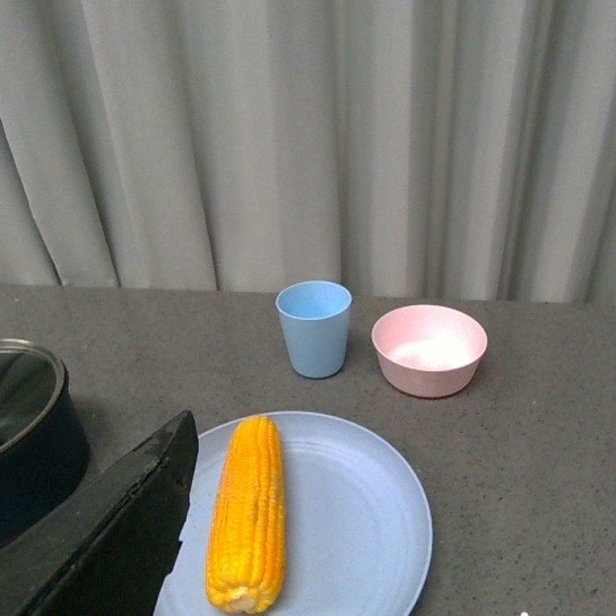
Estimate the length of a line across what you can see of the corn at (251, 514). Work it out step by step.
Actual size ≈ 5.0 cm
Endpoints: (214, 513), (285, 515)
Apparent size = √((285 - 214)² + (515 - 513)²) = 71 px
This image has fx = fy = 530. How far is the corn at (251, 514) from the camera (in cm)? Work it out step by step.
Depth = focal length · actual size / apparent size = 530 · 5.0 / 71 = 37.3 cm
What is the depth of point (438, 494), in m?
0.433
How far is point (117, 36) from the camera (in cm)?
55.6
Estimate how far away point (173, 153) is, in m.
0.631
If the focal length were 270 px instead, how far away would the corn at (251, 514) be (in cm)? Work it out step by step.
Depth = focal length · actual size / apparent size = 270 · 5.0 / 71 = 19.0 cm
